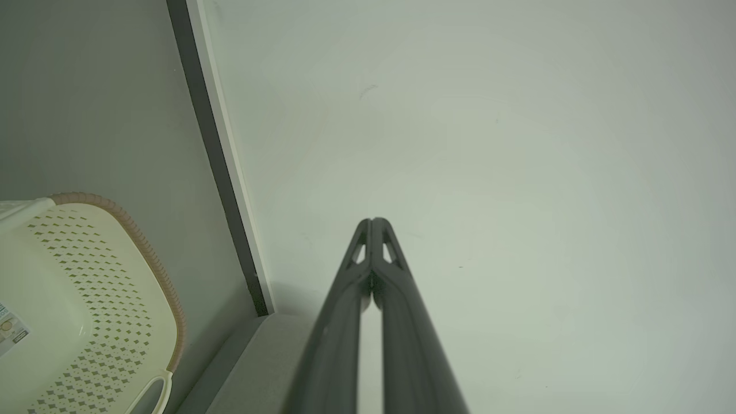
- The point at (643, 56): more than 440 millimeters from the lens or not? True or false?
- False
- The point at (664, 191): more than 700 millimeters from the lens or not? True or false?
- False
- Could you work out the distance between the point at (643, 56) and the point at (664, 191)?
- 161 millimeters
